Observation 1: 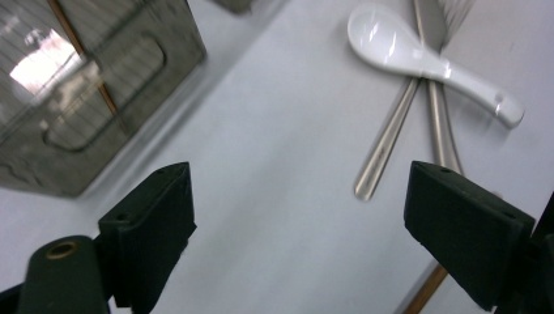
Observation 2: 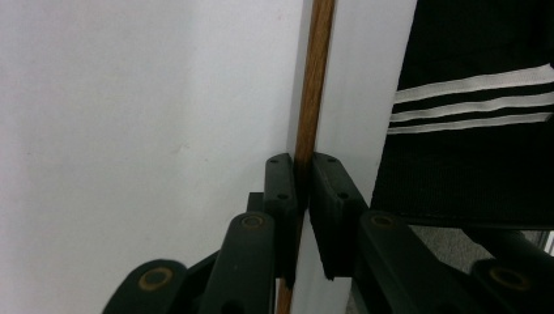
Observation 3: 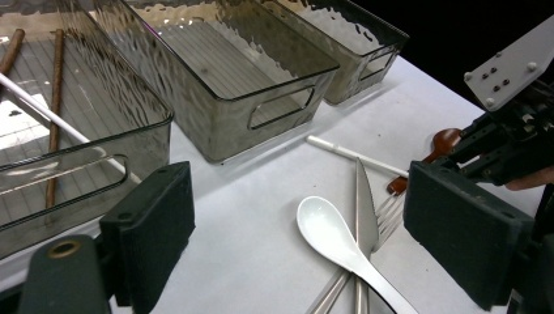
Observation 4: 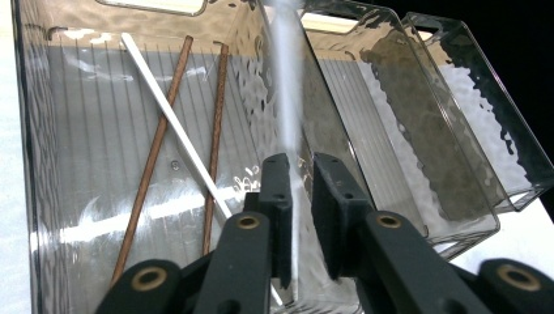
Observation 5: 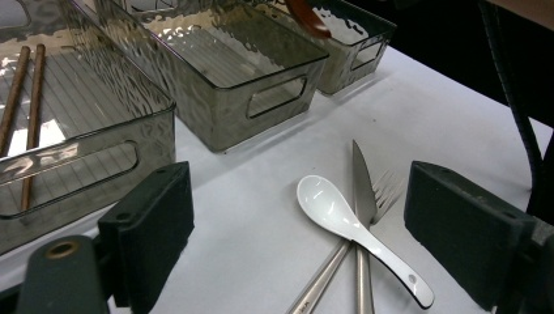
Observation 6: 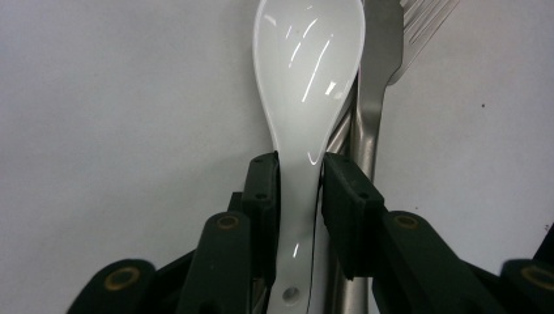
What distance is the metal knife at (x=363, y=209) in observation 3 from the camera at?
It's 263 millimetres away.
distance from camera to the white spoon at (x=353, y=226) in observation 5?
About 238 millimetres.
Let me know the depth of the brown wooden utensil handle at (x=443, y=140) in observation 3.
About 366 millimetres.
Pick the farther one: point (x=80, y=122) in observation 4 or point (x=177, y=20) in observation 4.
That would be point (x=177, y=20) in observation 4.
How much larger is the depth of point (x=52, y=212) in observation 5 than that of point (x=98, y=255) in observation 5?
123 millimetres more distance.
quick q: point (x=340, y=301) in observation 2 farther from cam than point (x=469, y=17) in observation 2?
no
